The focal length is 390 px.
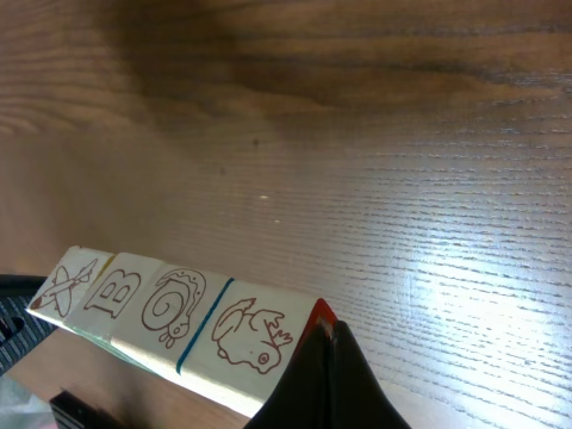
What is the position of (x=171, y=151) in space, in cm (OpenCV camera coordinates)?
(-8.5, -4.7, 29.5)

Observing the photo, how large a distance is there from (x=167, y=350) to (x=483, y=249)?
0.480 ft

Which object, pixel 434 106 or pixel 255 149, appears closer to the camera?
pixel 434 106

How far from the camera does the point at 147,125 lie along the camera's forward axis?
30.4 cm

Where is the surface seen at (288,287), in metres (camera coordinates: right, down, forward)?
(0.003, 0.050, 0.264)

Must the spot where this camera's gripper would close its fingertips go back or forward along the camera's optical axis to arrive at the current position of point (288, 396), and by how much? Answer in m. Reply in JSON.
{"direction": "back", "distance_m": 0.032}

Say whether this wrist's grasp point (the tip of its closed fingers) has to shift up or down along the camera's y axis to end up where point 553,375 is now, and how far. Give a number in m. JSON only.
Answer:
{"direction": "down", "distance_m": 0.044}

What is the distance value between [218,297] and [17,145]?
44.7cm

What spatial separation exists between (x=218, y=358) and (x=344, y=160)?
0.448 ft

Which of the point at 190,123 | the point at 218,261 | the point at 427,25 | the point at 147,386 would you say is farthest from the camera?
the point at 147,386

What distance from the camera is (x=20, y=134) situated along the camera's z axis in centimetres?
43.7

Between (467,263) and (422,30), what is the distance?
11.2 centimetres

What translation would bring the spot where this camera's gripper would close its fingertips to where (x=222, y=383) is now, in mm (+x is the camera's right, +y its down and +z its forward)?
(-24, 7, 3)

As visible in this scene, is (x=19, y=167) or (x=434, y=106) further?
(x=19, y=167)

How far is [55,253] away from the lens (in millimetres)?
475

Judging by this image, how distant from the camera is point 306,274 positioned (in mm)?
250

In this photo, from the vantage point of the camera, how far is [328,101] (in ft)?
0.68

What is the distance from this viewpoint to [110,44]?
302 millimetres

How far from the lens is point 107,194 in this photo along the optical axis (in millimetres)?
366

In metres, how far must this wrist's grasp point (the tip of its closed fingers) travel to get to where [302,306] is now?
0.01

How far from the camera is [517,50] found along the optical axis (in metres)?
0.15

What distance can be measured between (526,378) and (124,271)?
19.2 cm

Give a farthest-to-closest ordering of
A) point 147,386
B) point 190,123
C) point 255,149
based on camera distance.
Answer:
point 147,386 → point 190,123 → point 255,149

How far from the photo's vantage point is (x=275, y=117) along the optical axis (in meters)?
0.23

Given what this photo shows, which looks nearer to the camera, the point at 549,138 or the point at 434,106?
the point at 549,138

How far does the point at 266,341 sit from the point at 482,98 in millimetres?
137

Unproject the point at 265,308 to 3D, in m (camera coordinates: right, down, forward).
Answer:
(-0.005, 0.025, 0.105)
